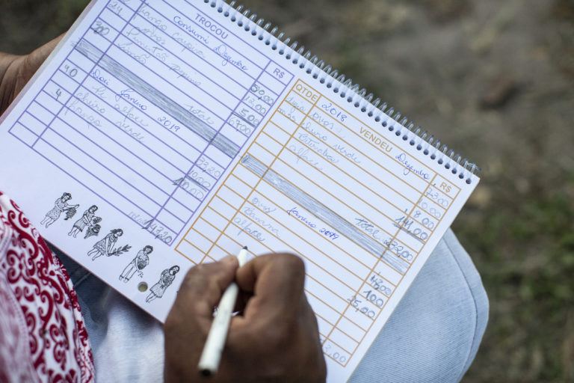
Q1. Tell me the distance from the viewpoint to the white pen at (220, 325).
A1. ~29.0 inches

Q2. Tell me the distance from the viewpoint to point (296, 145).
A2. ~36.5 inches

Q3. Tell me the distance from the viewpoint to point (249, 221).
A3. ~35.8 inches

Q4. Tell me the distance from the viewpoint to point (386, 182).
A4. ~36.3 inches

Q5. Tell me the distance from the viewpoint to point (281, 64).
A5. ~37.0 inches

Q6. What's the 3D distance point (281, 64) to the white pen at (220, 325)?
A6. ~13.0 inches

